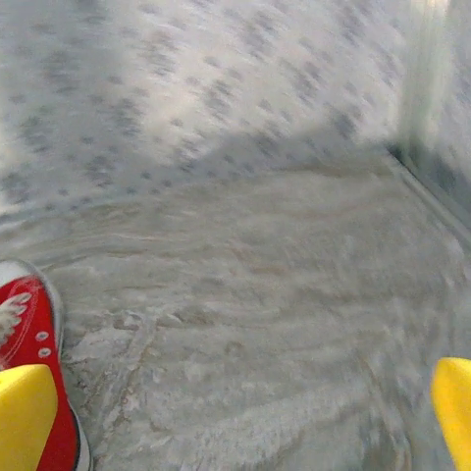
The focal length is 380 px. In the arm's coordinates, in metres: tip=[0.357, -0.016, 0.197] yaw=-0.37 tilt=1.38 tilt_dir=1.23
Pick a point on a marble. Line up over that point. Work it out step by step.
Marble: at (261, 323)
Going straight down, the gripper lands: below the picture
Error right in the picture ≈ -0.009 m
Error up in the picture ≈ 0.166 m
Picture right, in the arm's axes = (cos(yaw), sin(yaw)) = (cos(-0.37), sin(-0.37)) = (0.932, -0.362)
Picture up, in the arm's axes = (-sin(yaw), cos(yaw)) = (0.362, 0.932)
Move = error right * picture right + error up * picture up = -0.009 * (0.932, -0.362) + 0.166 * (0.362, 0.932) = (0.052, 0.158) m
Goal = tip + move = (0.357, -0.016) + (0.052, 0.158) = (0.409, 0.142) m
Length of the move = sqrt(0.052^2 + 0.158^2) = 0.166 m
Lined up already (within 0.02 m)? 0.166 >= 0.02, so no
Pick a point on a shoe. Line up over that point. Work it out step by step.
Shoe: at (10, 308)
Going straight down, the gripper lands: below the picture
Error right in the picture ≈ -0.216 m
Error up in the picture ≈ 0.168 m
Picture right, in the arm's axes = (cos(yaw), sin(yaw)) = (cos(-0.37), sin(-0.37)) = (0.932, -0.362)
Picture up, in the arm's axes = (-sin(yaw), cos(yaw)) = (0.362, 0.932)
Move = error right * picture right + error up * picture up = -0.216 * (0.932, -0.362) + 0.168 * (0.362, 0.932) = (-0.140, 0.235) m
Goal = tip + move = (0.357, -0.016) + (-0.140, 0.235) = (0.217, 0.219) m
Length of the move = sqrt((-0.140)^2 + 0.235^2) = 0.274 m
Lined up already (within 0.02 m)? 0.274 >= 0.02, so no
